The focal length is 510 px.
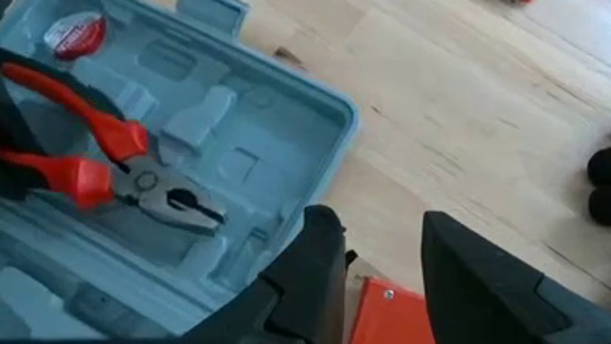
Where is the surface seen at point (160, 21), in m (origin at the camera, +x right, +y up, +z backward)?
(-0.082, 0.085, -0.292)

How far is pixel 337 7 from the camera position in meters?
0.315

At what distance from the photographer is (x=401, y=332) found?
228 mm

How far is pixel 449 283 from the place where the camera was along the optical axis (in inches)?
3.36

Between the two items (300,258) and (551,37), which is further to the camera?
(551,37)

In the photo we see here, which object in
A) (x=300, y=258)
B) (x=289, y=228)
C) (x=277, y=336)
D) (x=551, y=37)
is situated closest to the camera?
(x=277, y=336)

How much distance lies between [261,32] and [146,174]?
114 mm

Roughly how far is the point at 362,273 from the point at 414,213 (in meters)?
0.042

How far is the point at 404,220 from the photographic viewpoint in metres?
0.267

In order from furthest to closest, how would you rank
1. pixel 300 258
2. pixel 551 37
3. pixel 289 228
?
pixel 551 37 > pixel 289 228 > pixel 300 258

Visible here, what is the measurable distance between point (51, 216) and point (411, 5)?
0.767 feet

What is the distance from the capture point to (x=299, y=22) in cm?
31.2

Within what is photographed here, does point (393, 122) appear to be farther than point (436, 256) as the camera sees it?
Yes

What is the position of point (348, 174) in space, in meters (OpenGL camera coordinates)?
(0.024, -0.001, -0.277)

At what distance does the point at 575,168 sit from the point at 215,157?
0.197 metres

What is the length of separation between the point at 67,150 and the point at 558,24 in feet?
0.963

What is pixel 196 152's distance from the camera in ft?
0.899

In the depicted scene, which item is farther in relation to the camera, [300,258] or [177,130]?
[177,130]

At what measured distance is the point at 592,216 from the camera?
0.257 meters

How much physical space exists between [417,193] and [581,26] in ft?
0.512

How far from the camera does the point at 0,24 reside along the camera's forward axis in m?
0.294

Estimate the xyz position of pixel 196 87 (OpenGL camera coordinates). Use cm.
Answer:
(-6.0, 4.7, -28.8)

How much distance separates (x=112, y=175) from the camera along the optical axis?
25.4cm
